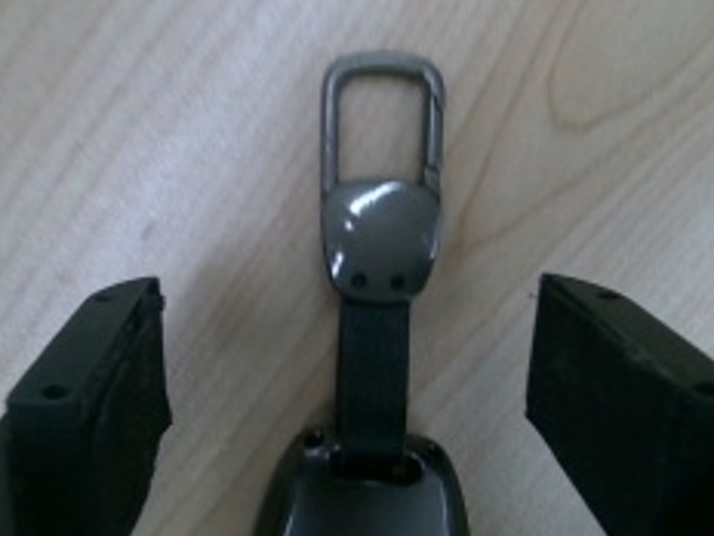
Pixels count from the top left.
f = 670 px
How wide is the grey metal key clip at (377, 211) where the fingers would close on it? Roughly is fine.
Close to 2 centimetres.
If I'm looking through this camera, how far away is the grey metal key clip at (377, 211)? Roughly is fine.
12 centimetres or so.
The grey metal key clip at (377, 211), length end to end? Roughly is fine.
About 4 centimetres, I think.
